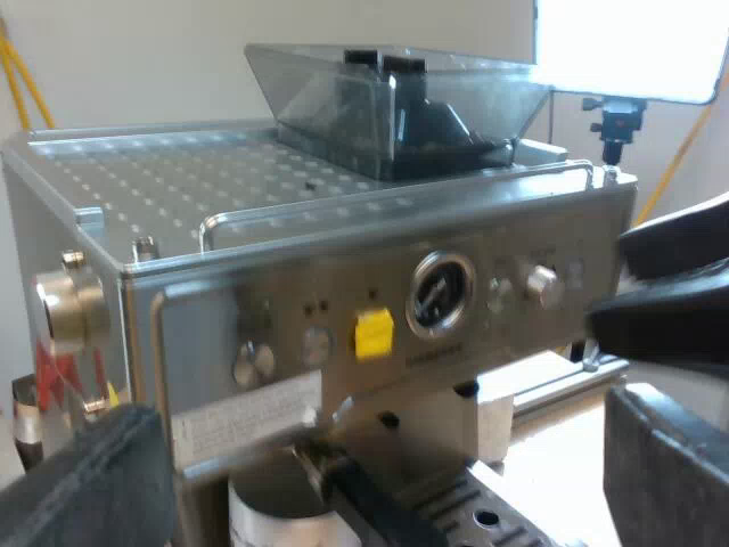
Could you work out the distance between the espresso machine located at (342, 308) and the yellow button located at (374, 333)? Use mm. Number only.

23

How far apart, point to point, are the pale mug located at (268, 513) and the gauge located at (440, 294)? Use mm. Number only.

160

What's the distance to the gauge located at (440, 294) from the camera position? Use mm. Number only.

349

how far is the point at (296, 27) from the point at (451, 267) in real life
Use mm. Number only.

672

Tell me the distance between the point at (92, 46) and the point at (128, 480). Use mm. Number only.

816

